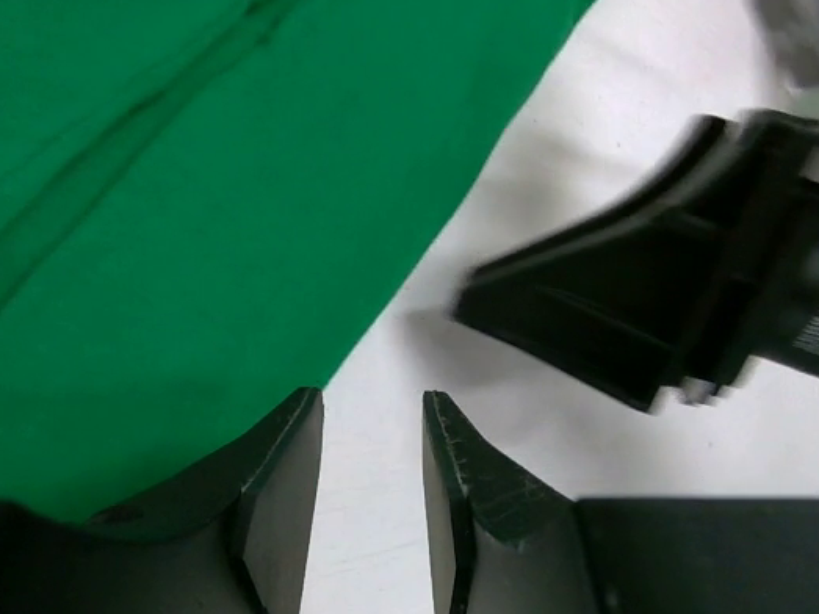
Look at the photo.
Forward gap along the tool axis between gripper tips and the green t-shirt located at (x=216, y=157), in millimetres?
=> 93
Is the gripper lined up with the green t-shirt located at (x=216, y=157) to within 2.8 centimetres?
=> No
